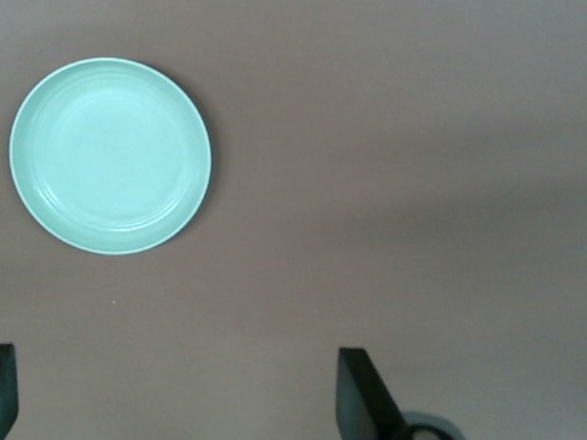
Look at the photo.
What 3D move, in the hand's own frame, puts the fingertips on the blue plate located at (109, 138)?
A) 4in right, 1in down, 16in forward
B) 4in left, 1in up, 16in forward
C) 4in left, 1in down, 16in forward
D) 4in right, 1in up, 16in forward
B)
